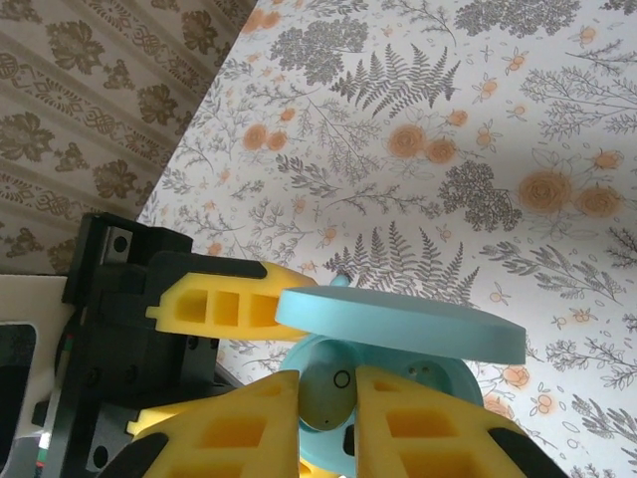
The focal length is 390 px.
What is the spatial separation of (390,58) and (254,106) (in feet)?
0.660

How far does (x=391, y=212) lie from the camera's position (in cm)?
40.9

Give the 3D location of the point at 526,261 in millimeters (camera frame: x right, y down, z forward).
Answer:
(179, 20, 337)

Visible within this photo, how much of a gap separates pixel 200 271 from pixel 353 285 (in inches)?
11.50

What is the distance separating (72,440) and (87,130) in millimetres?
566

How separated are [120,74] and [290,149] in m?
0.303

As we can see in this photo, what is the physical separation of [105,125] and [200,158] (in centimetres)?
16.1

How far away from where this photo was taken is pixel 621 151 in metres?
0.327

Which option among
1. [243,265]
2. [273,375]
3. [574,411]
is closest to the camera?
[273,375]

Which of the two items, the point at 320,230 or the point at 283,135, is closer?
the point at 320,230

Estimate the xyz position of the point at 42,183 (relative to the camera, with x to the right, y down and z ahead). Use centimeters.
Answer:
(-40.0, -7.9, 55.1)

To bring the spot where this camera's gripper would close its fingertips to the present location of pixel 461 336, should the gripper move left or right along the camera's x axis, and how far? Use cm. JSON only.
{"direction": "right", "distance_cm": 2.6}

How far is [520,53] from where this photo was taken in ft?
1.290

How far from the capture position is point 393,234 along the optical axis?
0.401 m

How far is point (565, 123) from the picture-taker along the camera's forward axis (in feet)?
1.161

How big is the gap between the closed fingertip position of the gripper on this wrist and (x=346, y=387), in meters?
0.007

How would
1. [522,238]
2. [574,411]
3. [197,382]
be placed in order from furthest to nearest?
[522,238] > [574,411] > [197,382]

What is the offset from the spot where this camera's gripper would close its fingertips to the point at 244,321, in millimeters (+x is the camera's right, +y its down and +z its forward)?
(-25, -10, 28)

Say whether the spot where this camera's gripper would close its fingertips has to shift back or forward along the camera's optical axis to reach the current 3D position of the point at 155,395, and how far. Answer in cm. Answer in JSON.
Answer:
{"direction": "forward", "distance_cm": 5.1}

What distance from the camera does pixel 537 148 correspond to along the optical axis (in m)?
0.359

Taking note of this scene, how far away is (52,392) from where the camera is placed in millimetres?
132

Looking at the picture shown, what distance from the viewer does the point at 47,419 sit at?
13.1 cm

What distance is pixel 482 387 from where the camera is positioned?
32.5 centimetres

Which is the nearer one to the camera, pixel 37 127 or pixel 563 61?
pixel 563 61

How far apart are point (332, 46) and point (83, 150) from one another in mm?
398

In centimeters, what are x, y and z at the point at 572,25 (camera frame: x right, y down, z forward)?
(24.6, -20.9, 37.6)

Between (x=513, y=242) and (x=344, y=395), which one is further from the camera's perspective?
(x=513, y=242)
